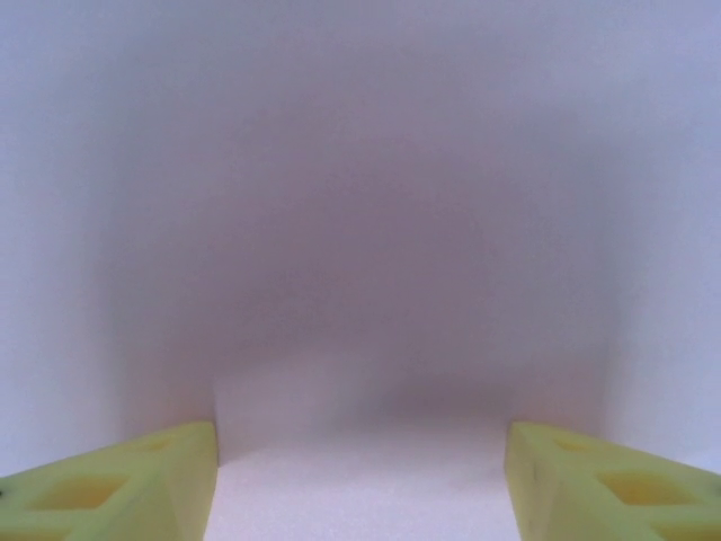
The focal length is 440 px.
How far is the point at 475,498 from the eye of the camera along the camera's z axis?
95 mm

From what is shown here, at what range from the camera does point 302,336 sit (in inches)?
3.35

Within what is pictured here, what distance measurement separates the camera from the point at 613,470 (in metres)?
0.069

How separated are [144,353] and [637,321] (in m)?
0.096

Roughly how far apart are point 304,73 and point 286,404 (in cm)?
6.2

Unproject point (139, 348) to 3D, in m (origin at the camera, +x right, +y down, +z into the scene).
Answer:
(-0.043, 0.014, 0.086)

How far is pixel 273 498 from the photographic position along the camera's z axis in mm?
95

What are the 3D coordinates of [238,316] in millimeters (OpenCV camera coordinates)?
(-23, 8, 84)

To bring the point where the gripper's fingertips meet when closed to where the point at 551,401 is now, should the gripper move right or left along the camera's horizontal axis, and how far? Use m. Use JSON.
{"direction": "right", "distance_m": 0.038}

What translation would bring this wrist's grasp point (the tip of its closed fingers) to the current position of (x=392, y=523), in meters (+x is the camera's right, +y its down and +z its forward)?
(0.006, 0.019, 0.003)

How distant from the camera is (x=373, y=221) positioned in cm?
7.9

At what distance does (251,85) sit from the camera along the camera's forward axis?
7.3 centimetres

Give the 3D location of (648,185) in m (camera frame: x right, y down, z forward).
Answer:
(0.051, -0.016, 0.078)

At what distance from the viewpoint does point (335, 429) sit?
90mm

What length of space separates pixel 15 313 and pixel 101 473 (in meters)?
0.038

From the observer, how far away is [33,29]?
71mm

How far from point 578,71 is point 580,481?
2.56 inches

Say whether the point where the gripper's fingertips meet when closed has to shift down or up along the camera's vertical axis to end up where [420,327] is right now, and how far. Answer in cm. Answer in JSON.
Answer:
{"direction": "up", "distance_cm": 2.5}

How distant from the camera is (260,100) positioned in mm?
74

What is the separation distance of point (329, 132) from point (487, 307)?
4.3 cm

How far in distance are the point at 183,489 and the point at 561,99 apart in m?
0.093

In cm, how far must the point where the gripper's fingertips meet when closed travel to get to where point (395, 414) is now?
1.0
